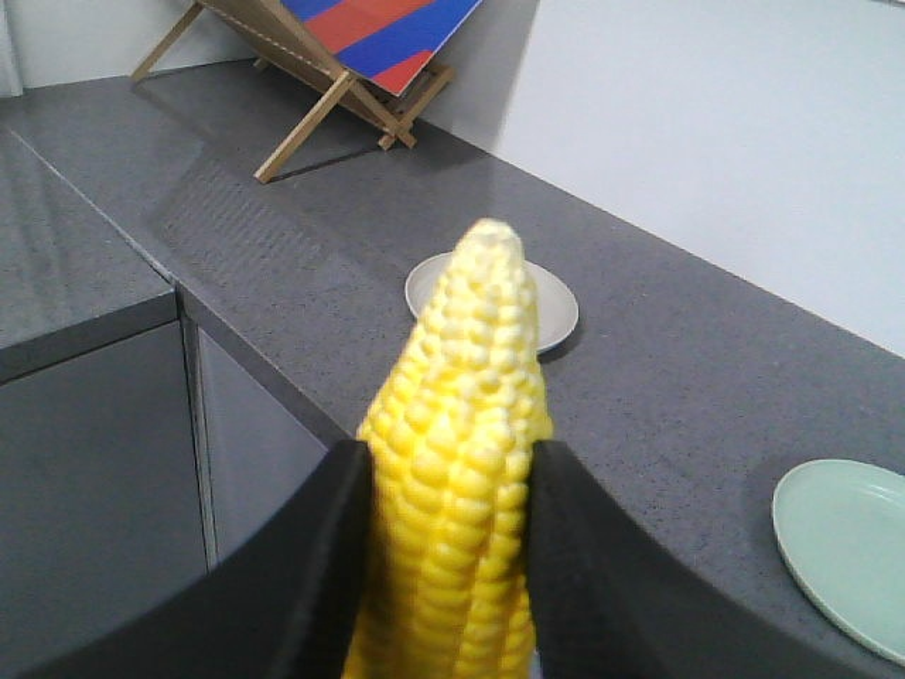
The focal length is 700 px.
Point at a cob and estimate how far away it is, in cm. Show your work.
Location: (457, 416)
Edges: (370, 446), (529, 455)
Apparent size = √((529 - 370)² + (455 - 446)²) = 159 px
Actual size ≈ 2.5 cm
Depth = focal length · actual size / apparent size = 700 · 2.5 / 159 = 11.0 cm
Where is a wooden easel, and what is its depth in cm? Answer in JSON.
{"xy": [280, 41], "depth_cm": 107.7}
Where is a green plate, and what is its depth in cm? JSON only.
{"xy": [837, 508], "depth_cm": 64.5}
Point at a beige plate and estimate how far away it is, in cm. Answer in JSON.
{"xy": [557, 307], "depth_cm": 84.2}
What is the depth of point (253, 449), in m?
0.822
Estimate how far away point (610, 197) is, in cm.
109.3
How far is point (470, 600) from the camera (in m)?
0.091
